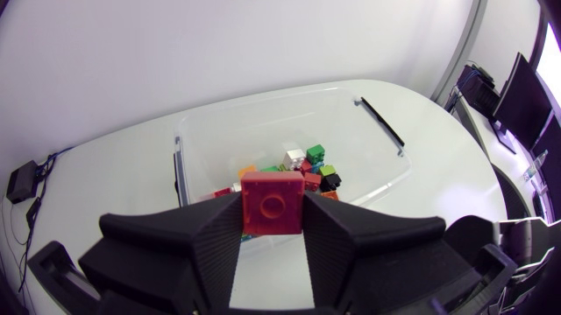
I want to know how far the red brick seen at column 273, row 203 is from the camera. Measure in inches. Round it. Just the number.
=> 4
What's the depth to the spot at pixel column 134, row 114 (inches)? Round it. Just the number.
=> 18
Distance, the spot at pixel column 251, row 297 to the red brick seen at column 273, row 203 (inches)? Round it. Just the number.
=> 10
Compute the depth of the spot at pixel column 343, row 150 in camera coordinates. Measure in inches. Round it. Just the number.
=> 14
Which is the far one, the spot at pixel column 138, row 93 or the spot at pixel column 251, row 297?
=> spot at pixel column 138, row 93
Determine the distance from the spot at pixel column 119, row 80 to the spot at pixel column 134, row 114. Measure in inches. Round it. Just the number.
=> 5
Say how far the spot at pixel column 343, row 150 is from the spot at pixel column 243, row 59. Measure in inches. Round it. Just the number.
=> 14
